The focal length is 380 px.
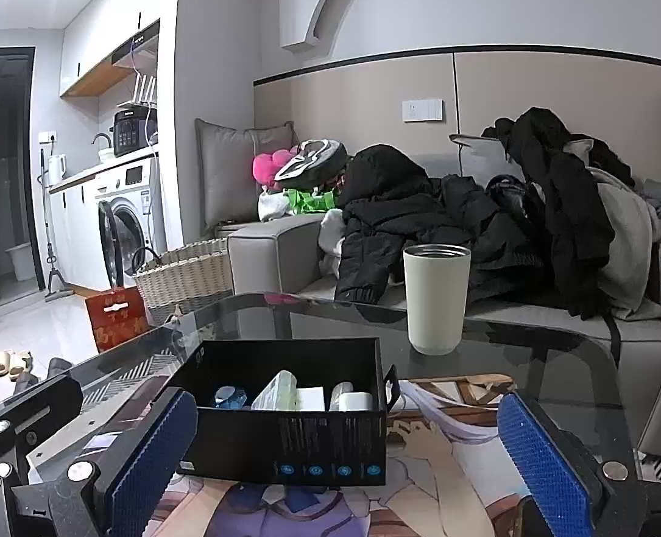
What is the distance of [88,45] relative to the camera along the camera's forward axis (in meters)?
2.027

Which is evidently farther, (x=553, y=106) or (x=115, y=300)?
(x=115, y=300)

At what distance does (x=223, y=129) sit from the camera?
156.1 centimetres

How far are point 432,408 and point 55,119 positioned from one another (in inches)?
138.19

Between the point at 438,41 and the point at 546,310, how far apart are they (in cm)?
122.0

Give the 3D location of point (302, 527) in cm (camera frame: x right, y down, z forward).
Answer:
(-2.2, 17.9, 21.4)

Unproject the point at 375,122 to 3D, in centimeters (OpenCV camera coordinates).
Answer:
(19.2, -64.4, 155.4)

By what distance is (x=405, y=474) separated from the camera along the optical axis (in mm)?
260

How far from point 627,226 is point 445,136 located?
0.866 metres

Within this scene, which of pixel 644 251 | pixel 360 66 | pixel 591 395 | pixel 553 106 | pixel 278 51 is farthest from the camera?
pixel 278 51

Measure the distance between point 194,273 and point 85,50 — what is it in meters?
2.391

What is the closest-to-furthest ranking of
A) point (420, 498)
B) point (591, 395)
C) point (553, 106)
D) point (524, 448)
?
1. point (524, 448)
2. point (420, 498)
3. point (591, 395)
4. point (553, 106)

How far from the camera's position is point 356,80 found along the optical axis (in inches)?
61.11

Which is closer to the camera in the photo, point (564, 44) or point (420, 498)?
point (420, 498)

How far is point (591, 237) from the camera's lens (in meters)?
0.670

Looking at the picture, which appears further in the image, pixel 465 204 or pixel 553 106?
pixel 553 106

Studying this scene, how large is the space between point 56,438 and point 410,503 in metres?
0.366

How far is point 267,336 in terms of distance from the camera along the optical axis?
1.957 feet

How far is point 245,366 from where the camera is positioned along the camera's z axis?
361mm

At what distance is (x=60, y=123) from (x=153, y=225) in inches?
81.22

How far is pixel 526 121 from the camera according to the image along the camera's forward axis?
942 millimetres

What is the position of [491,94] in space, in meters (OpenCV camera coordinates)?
(0.633, -0.708, 1.281)

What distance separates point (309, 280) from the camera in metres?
1.127
